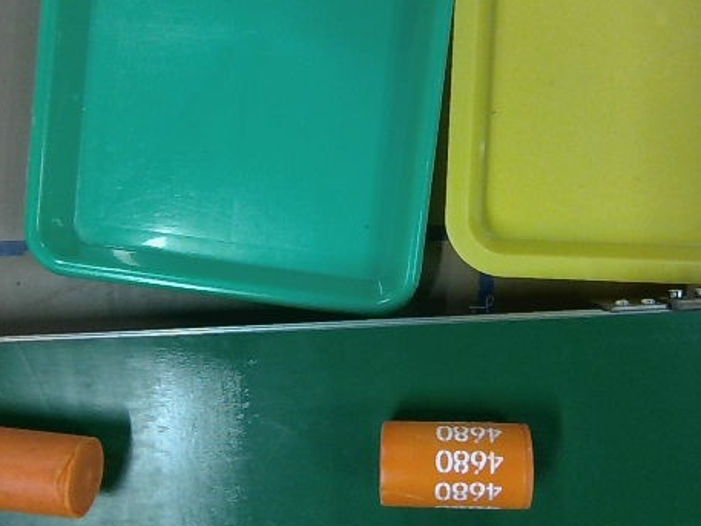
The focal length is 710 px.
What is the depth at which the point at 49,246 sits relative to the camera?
0.464 meters

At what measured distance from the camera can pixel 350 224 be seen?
1.530 ft

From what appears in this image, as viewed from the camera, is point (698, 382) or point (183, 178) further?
point (183, 178)

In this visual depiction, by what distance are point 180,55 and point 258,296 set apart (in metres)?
0.164

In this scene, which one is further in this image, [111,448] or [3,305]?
[3,305]

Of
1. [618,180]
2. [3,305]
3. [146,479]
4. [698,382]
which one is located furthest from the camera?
[3,305]

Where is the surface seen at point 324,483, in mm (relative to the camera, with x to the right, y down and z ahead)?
(-15, 128, 408)

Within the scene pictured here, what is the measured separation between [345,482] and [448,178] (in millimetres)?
191

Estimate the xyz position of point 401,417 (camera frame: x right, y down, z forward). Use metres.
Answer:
(0.029, 0.089, 0.405)

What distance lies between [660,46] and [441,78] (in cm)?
14.3

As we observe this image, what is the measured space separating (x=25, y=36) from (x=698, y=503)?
19.99 inches

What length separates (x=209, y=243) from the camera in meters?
0.475

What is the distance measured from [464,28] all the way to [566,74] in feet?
0.245

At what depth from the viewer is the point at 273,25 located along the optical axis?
46.6 centimetres

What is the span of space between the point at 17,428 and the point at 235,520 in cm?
13.5

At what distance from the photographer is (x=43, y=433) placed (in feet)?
1.347

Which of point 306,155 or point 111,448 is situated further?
point 306,155

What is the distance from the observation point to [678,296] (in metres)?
0.397

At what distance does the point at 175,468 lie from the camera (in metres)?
0.414

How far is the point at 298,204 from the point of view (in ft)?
1.538

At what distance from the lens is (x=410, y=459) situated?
0.377 meters

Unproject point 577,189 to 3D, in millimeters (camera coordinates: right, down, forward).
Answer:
(145, -47, 454)

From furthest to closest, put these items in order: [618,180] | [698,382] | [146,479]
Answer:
1. [618,180]
2. [146,479]
3. [698,382]
